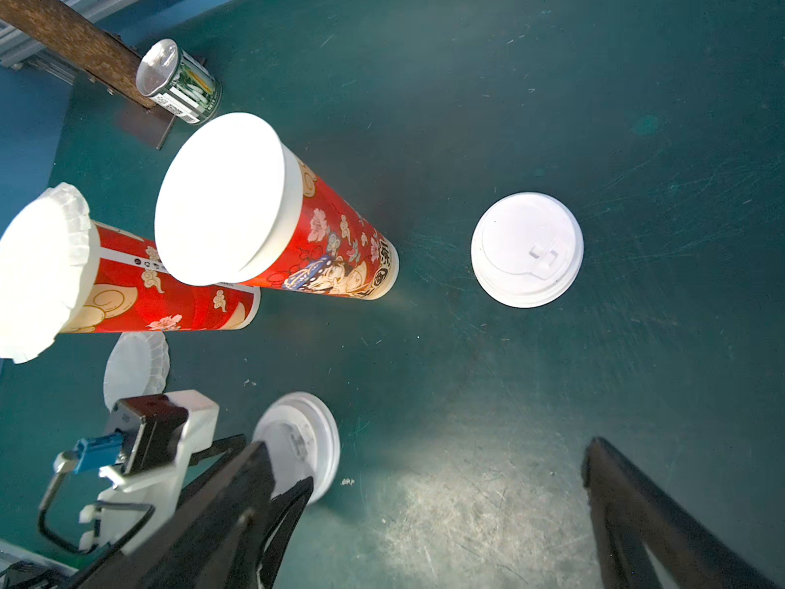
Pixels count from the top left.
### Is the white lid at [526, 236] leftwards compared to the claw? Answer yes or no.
no

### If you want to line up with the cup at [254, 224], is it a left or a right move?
left

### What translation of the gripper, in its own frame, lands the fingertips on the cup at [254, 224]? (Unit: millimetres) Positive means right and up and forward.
-83, 37, 93

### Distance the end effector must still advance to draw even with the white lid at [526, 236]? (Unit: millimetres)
195

